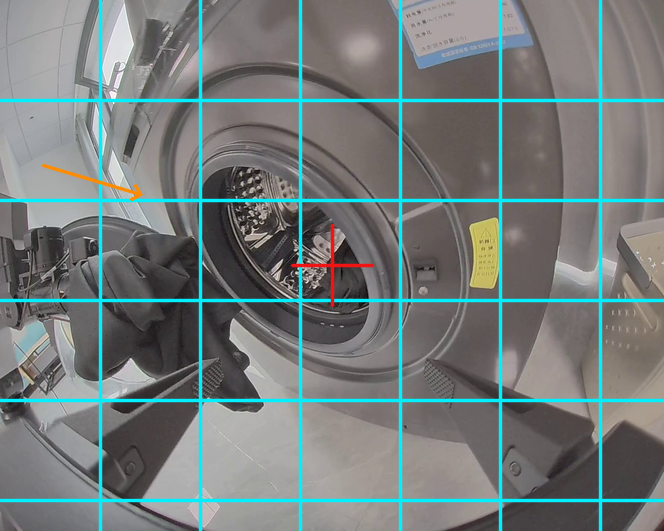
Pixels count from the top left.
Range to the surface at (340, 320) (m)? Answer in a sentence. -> The surface at (340, 320) is at a depth of 0.364 m.
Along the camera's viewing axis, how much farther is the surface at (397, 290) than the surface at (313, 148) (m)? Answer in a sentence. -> Subtracting the depth of the surface at (313, 148) from that of the surface at (397, 290) gives 0.041 m.
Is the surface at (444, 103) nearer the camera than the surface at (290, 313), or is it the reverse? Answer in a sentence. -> Comparing the surface at (444, 103) and the surface at (290, 313), the smaller distance from the camera belongs to the surface at (444, 103).
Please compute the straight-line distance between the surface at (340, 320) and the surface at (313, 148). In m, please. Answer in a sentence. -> The surface at (313, 148) lies at a distance from the surface at (340, 320) of about 0.281 m.
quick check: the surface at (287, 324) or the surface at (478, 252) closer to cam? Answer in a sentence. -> Between the surface at (478, 252) and the surface at (287, 324), the nearer to the camera turns out to be the surface at (478, 252).
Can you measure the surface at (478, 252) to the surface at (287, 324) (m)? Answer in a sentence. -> The distance separating the surface at (478, 252) and the surface at (287, 324) is roughly 0.332 m.
